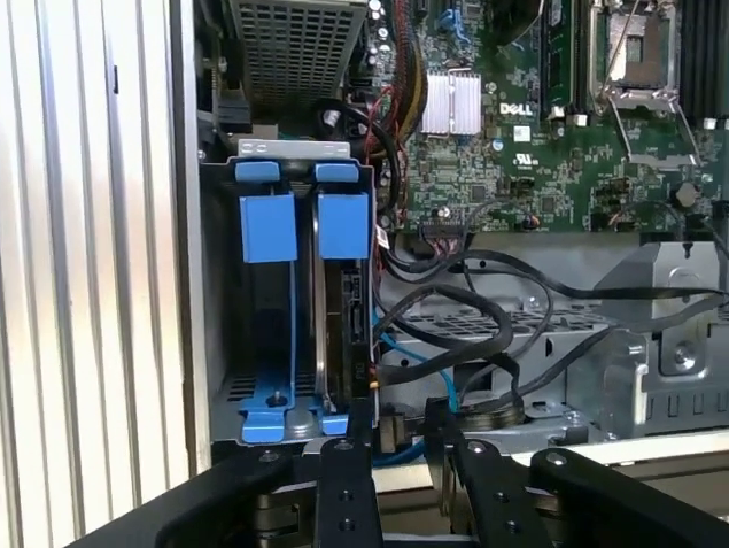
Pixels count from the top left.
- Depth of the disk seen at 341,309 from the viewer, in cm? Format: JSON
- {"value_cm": 19.3}
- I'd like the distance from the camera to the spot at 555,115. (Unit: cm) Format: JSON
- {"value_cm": 32.9}
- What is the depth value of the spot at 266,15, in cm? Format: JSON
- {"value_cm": 17.9}
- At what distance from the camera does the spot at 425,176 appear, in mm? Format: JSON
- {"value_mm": 330}
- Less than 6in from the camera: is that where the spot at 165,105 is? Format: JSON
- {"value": false}
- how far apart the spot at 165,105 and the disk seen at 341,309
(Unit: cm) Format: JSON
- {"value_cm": 22.8}
